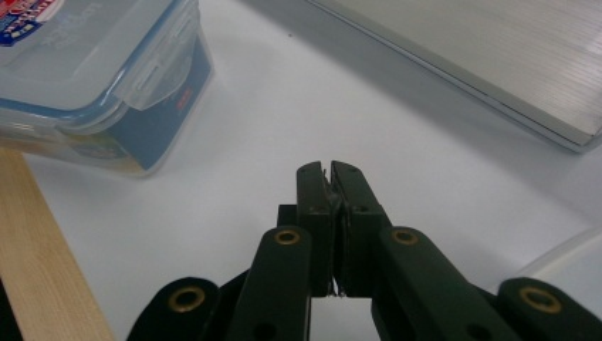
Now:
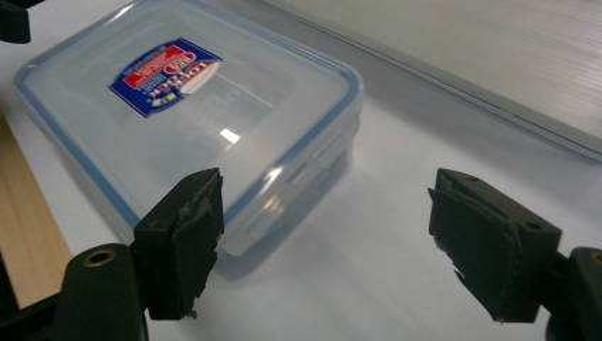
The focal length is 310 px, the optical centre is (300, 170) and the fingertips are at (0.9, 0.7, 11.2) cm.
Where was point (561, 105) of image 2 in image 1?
[545, 96]
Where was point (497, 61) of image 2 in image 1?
[490, 50]
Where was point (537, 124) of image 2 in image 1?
[522, 112]
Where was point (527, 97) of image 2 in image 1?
[515, 86]
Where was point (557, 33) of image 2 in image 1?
[548, 26]
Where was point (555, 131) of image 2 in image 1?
[538, 120]
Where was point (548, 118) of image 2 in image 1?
[532, 107]
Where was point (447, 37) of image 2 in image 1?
[445, 23]
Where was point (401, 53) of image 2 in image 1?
[397, 35]
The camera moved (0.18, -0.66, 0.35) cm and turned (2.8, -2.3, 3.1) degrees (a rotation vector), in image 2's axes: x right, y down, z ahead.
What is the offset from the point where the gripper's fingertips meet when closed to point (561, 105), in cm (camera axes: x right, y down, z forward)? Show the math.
Match in image 1: (545, 96)
Lens distortion: small
With the camera's turn undone = (545, 96) rotated by (-2.8, 2.3, -3.1) degrees = (559, 96)
Parallax in y = 96 - 105 = -9 px, too small to triangulate
Depth ≈ 18.7 cm
Right of the camera ≈ 15.9 cm
Down from the camera ≈ -3.9 cm
From the fingertips = (right, down, depth) - fingertips = (15.9, -3.9, 18.7) - (0.9, 0.7, 11.2) = (15.0, -4.6, 7.5) cm
Between the fingers? no
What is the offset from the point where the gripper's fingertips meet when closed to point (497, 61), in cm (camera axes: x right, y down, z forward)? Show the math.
Match in image 1: (490, 50)
Lens distortion: small
With the camera's turn undone = (490, 50) rotated by (-2.8, 2.3, -3.1) degrees = (497, 54)
Parallax in y = 54 - 61 = -7 px, too small to triangulate
Depth ≈ 21.4 cm
Right of the camera ≈ 13.8 cm
Down from the camera ≈ -7.6 cm
From the fingertips = (right, down, depth) - fingertips = (13.8, -7.6, 21.4) - (0.9, 0.7, 11.2) = (12.9, -8.3, 10.2) cm
Between the fingers? no
